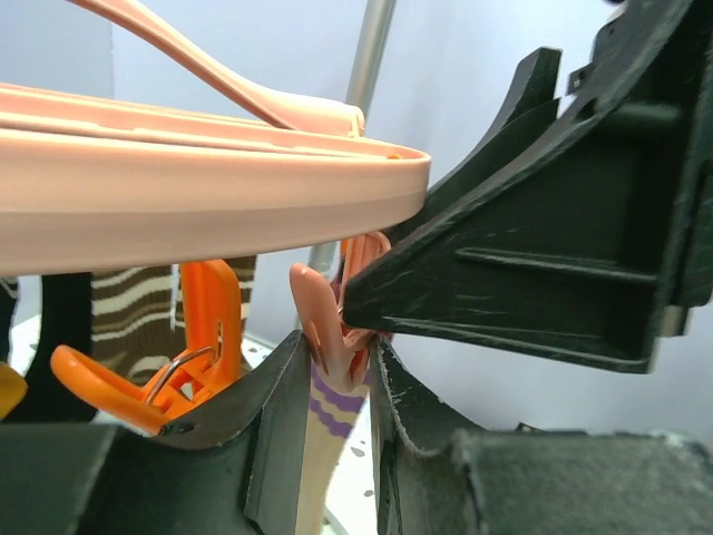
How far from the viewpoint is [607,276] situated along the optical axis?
0.113 m

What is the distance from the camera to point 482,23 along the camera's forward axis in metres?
0.470

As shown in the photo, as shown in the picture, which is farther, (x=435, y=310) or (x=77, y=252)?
(x=435, y=310)

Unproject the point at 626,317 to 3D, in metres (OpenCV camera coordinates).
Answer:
(0.069, 0.012, 0.113)

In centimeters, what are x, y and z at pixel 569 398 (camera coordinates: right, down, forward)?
(29.7, 18.4, 62.1)

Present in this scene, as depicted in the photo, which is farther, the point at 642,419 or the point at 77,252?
the point at 642,419

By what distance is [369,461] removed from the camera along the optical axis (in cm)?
54.2

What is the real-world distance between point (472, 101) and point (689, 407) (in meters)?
0.497

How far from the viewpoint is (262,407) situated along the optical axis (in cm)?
8.1

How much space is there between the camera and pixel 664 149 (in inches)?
4.19

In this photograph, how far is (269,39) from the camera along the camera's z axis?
21.22 inches

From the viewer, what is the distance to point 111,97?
640mm

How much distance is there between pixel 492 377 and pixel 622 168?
572 millimetres

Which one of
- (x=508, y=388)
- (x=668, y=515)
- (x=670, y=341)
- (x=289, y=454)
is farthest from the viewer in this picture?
(x=508, y=388)

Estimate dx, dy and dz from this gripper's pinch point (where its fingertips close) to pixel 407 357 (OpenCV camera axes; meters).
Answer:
(0.074, 0.107, 0.515)

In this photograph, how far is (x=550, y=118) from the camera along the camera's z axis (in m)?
0.168

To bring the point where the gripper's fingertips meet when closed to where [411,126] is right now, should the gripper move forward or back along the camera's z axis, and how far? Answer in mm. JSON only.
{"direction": "forward", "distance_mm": 384}

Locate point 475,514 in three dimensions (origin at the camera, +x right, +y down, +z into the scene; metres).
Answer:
(0.008, 0.018, 0.032)

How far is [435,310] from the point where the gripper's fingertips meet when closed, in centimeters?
4.1

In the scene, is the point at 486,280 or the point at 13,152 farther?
the point at 486,280

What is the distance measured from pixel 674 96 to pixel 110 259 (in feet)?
0.426

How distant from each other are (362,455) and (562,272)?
49.3 cm

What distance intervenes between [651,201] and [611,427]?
0.636 m

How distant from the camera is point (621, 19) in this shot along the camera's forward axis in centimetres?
11.6

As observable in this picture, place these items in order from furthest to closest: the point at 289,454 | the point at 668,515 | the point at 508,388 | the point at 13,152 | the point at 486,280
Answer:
the point at 508,388
the point at 486,280
the point at 289,454
the point at 13,152
the point at 668,515

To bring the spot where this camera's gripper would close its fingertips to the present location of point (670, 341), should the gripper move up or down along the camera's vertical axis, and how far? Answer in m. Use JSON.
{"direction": "down", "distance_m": 0.066}

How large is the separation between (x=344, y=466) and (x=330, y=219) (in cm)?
49.0
